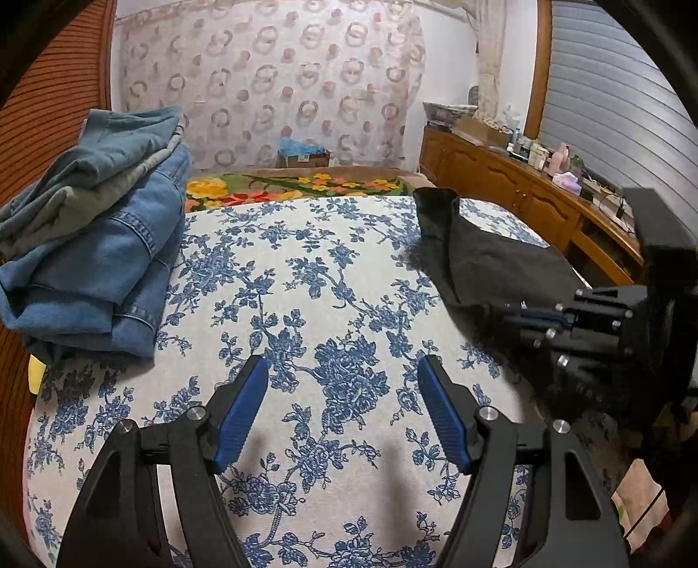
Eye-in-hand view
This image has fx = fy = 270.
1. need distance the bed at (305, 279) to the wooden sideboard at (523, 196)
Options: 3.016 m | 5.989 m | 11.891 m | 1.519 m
1.519 m
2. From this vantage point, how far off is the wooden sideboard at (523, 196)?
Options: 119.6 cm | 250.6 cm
119.6 cm
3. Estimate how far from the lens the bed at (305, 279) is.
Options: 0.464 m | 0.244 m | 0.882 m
0.244 m
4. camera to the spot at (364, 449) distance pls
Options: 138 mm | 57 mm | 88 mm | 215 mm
138 mm
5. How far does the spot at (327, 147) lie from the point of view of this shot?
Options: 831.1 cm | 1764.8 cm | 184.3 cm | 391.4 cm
184.3 cm
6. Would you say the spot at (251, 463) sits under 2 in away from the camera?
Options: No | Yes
No
